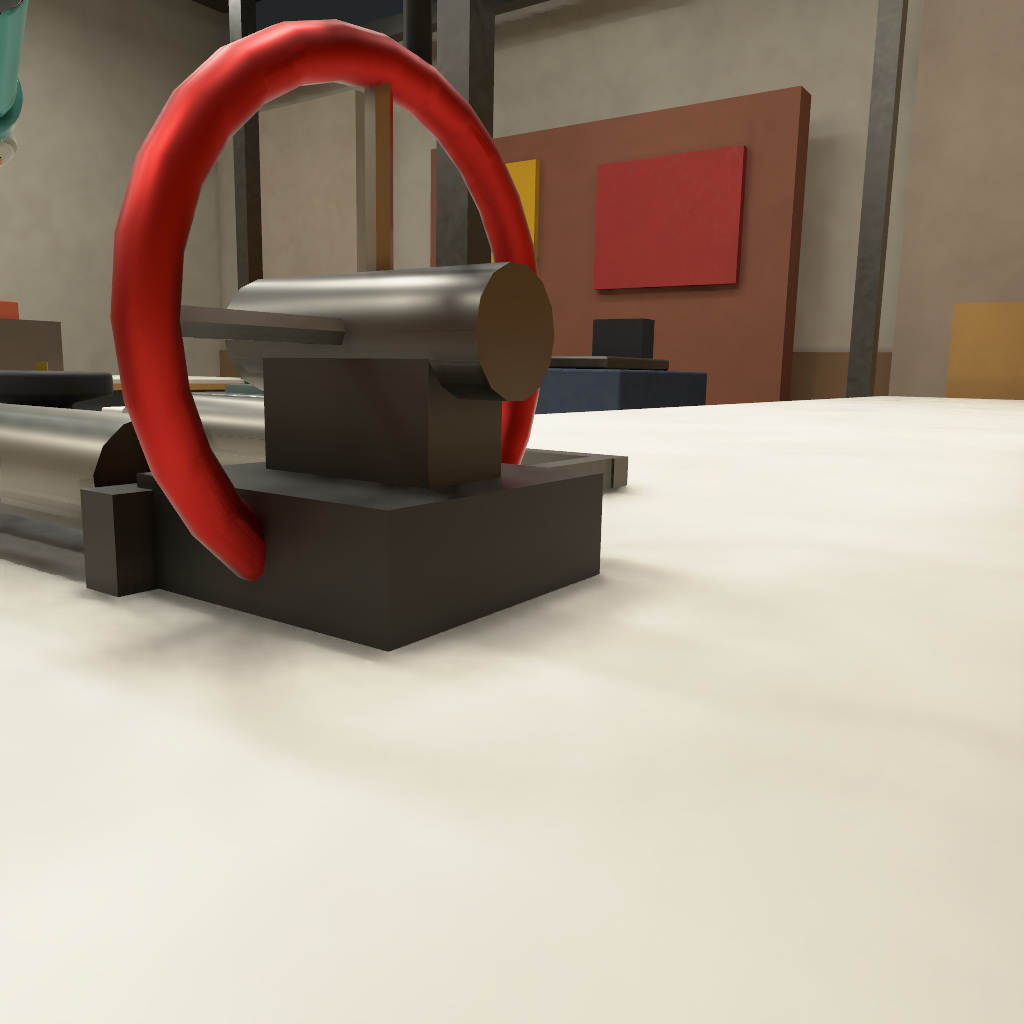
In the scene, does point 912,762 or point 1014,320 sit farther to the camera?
point 1014,320

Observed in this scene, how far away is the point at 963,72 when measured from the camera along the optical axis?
4.522 m

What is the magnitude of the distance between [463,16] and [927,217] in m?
3.352

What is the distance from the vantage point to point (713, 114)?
5.212 m

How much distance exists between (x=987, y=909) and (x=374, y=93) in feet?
0.927

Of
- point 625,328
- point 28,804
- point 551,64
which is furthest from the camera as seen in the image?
point 551,64

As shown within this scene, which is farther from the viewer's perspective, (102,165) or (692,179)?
(102,165)

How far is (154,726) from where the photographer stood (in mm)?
185

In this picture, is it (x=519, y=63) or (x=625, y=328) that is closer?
(x=625, y=328)

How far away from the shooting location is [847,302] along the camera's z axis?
535.1 cm

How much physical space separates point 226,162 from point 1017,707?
9573mm

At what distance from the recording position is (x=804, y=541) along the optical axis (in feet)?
1.341

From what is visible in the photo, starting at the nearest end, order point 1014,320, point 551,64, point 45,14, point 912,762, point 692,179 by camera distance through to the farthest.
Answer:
point 912,762 → point 1014,320 → point 692,179 → point 551,64 → point 45,14

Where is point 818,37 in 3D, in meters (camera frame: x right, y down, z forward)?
(1.899, -2.940, 5.260)

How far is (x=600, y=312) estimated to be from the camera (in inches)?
229.19

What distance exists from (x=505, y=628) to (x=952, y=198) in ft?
17.304

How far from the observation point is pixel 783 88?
5415 mm

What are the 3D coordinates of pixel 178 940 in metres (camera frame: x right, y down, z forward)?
(-0.046, 0.059, 0.116)

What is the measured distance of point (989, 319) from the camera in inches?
156.35

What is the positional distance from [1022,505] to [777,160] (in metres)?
5.099

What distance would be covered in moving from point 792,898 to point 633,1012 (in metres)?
0.036

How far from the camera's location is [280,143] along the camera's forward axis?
7.549 metres

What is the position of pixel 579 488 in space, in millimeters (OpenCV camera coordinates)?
(25, -9, 314)
